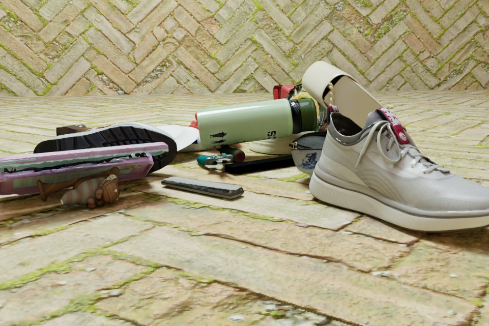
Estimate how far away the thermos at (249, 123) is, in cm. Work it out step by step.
Edge pixels: (198, 129), (316, 113)
Actual span across the line of sight ~ 23.4 cm
Apparent span = sqrt((316 - 198)**2 + (129 - 113)**2) = 119 px
Focal length ~ 450 px
Depth = focal length * actual span / apparent span = 450 * 23.4 / 119 = 88.5 cm
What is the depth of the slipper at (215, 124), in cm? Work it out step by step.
Edge pixels: (190, 125), (234, 125)
Actual span across the line of sight ~ 10.1 cm
Apparent span = 234 - 190 = 44 px
Depth = focal length * actual span / apparent span = 450 * 10.1 / 44 = 103.3 cm
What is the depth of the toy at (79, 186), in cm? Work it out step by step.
Edge pixels: (40, 198), (118, 184)
Actual span across the line of sight ~ 10.2 cm
Apparent span = sqrt((118 - 40)**2 + (198 - 184)**2) = 79 px
Depth = focal length * actual span / apparent span = 450 * 10.2 / 79 = 58.1 cm
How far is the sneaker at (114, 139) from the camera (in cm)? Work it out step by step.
Edge pixels: (40, 142), (169, 164)
Actual span across the line of sight ~ 22.9 cm
Apparent span = sqrt((169 - 40)**2 + (164 - 142)**2) = 131 px
Depth = focal length * actual span / apparent span = 450 * 22.9 / 131 = 78.7 cm
